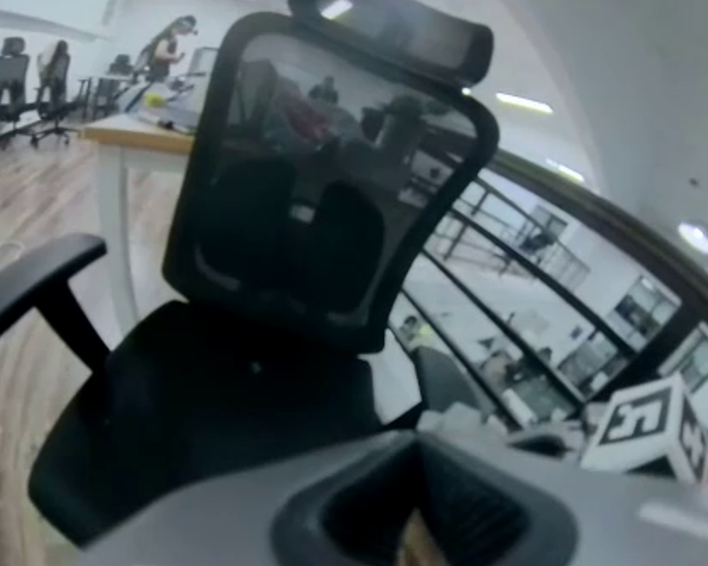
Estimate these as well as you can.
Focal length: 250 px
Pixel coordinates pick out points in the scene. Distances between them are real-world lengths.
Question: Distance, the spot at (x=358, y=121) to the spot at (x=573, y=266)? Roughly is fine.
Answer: Just about 182 in.

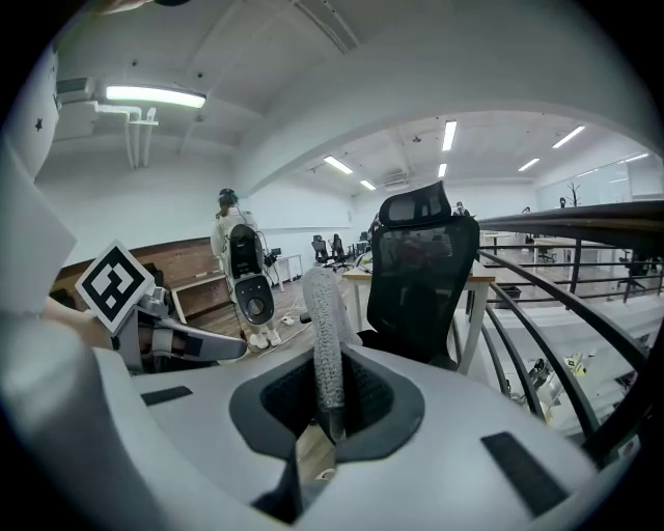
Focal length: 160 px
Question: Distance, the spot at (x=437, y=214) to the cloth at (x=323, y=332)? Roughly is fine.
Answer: Just about 23 in.

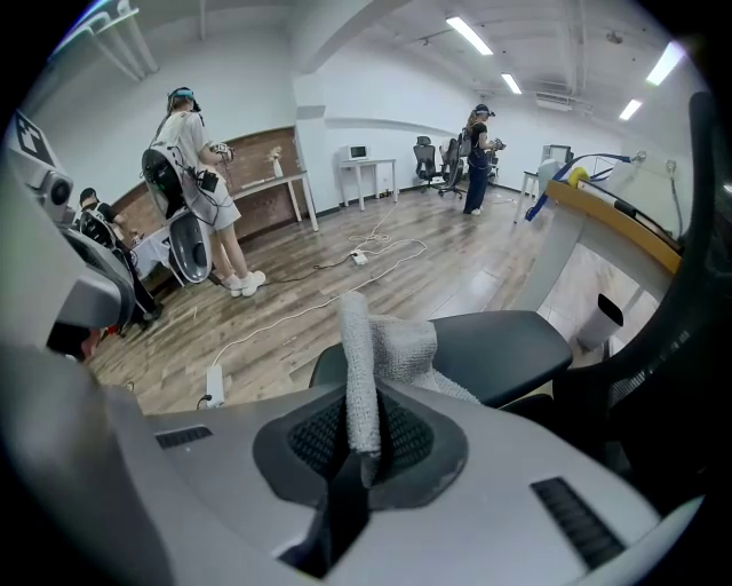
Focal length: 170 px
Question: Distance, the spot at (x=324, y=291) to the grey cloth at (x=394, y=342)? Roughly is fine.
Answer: Just about 45 in.

